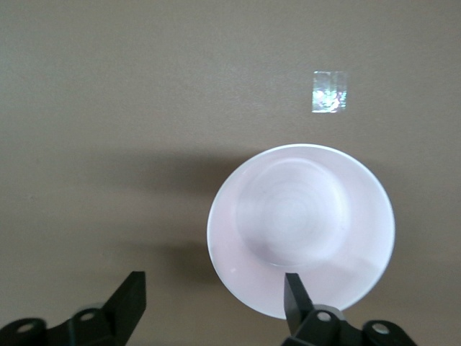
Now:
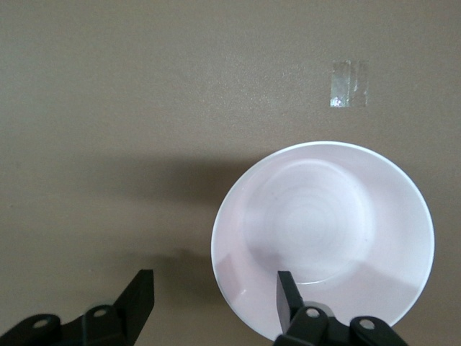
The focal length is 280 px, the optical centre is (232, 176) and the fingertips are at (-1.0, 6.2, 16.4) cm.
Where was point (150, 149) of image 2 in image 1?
[154, 148]
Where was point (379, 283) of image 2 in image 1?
[351, 266]
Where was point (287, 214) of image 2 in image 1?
[274, 206]
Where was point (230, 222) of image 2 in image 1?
[224, 212]
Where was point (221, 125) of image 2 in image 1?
[216, 127]
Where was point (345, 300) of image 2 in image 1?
[323, 280]
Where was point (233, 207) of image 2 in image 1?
[226, 199]
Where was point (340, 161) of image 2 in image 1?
[320, 160]
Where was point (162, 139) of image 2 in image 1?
[165, 139]
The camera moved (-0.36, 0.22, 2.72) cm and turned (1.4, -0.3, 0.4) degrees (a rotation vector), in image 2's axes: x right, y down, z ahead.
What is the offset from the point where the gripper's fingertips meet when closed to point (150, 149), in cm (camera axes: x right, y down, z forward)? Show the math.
Match in image 1: (154, 148)
Lens distortion: small
Without the rotation = (154, 148) rotated by (-1.4, 0.3, -0.4) degrees = (156, 155)
Parallax in x = 156 - 150 = 6 px, too small to triangulate
Depth by eye ≈ 19.2 cm
Right of the camera = (x - centre x) · depth / focal length = (150 - 232) · 19.2 / 280 = -5.6 cm
Down from the camera = (y - centre y) · depth / focal length = (149 - 176) · 19.2 / 280 = -1.9 cm
From the fingertips = (right, down, depth) - fingertips = (-5.6, -1.9, 19.2) - (-1.0, 6.2, 16.4) = (-4.6, -8.1, 2.8) cm
Would the fingertips close on that exact spot? no
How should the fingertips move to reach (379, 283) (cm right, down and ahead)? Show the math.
Match in image 1: (351, 266)
Lens distortion: small
Without the rotation = (351, 266) rotated by (-1.4, 0.3, -0.4) degrees = (354, 273)
Parallax in x = 354 - 379 = -25 px
Pixels from centre = 354 - 232 = 122 px
Depth = (focal length · move right - pixels from centre · move ahead) / parallax = (280 · (-0.36) - 122 · 2.72) / (-25) = (-100.8 - 331.84) / (-25) = -432.64 / (-25) = 17.3 cm
Right of the camera = (x - centre x) · depth / focal length = (379 - 232) · 17.3 / 280 = 9.1 cm
Down from the camera = (y - centre y) · depth / focal length = (283 - 176) · 17.3 / 280 = 6.6 cm
From the fingertips = (right, down, depth) - fingertips = (9.1, 6.6, 17.3) - (-1.0, 6.2, 16.4) = (10.1, 0.4, 0.9) cm
Would the fingertips close on that exact spot? no
